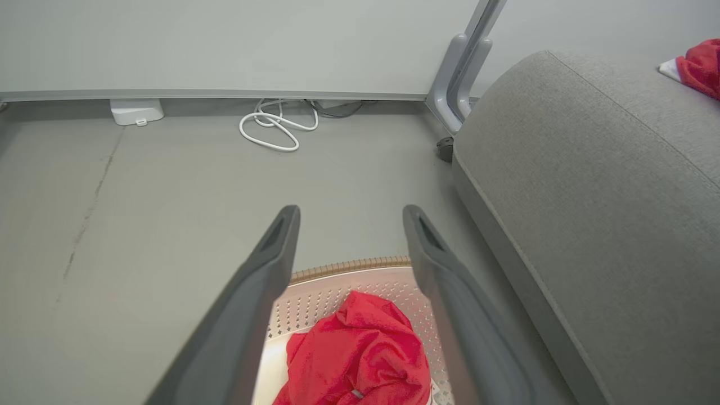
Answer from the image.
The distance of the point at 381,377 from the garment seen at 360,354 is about 1.3 inches.
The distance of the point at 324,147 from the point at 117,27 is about 16.7 inches.
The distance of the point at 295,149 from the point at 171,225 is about 11.2 inches.
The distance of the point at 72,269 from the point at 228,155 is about 12.0 inches.
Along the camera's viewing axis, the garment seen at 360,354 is 12.0 inches out.
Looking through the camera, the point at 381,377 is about 11.1 inches away.
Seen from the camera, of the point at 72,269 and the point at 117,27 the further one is the point at 117,27.
